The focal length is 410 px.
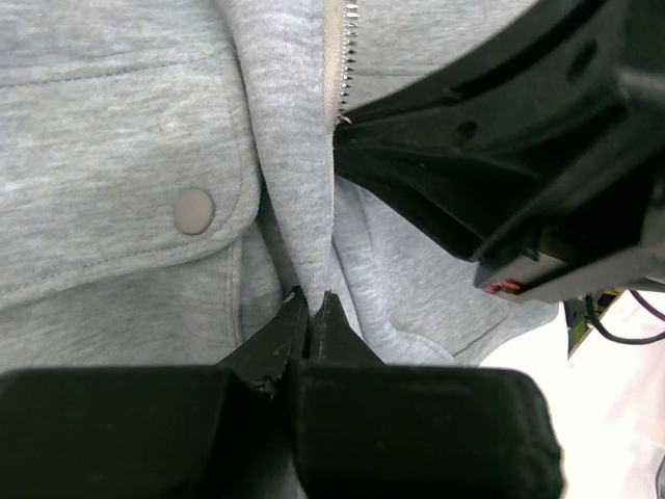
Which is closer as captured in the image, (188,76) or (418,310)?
(188,76)

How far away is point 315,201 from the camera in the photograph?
0.447ft

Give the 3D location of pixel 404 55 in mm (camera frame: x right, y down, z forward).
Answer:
(40, -110, 225)

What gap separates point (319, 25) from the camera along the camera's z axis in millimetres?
132

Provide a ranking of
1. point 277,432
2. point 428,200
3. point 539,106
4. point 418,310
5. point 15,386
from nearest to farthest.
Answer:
point 15,386, point 277,432, point 539,106, point 428,200, point 418,310

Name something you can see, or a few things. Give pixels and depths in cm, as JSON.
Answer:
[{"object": "zipper teeth", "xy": [345, 51], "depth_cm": 13.3}, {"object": "snap button", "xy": [195, 209], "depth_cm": 14.2}]

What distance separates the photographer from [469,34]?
250mm

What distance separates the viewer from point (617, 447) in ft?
1.760

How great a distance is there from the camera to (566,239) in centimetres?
10.9

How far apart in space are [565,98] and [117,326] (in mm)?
158

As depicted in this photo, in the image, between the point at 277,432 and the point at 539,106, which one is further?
the point at 539,106

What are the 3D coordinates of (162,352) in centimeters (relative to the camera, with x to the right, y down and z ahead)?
(-6.8, 4.0, 16.2)

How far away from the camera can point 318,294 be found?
0.444 feet

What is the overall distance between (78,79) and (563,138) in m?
0.146

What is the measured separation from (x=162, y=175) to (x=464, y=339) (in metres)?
0.212

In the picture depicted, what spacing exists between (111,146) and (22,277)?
0.051 meters

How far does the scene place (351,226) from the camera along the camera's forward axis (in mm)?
197

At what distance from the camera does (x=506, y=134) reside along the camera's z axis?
0.094m
